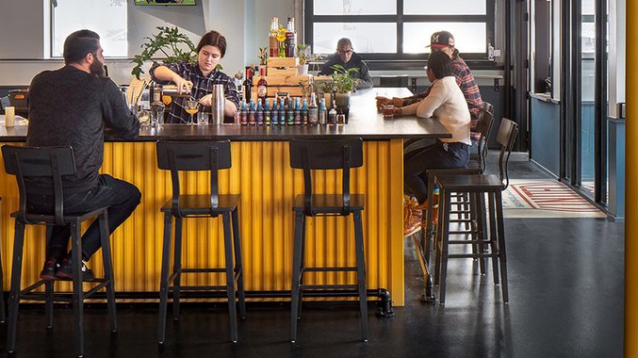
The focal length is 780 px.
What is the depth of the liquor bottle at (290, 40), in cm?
753.5
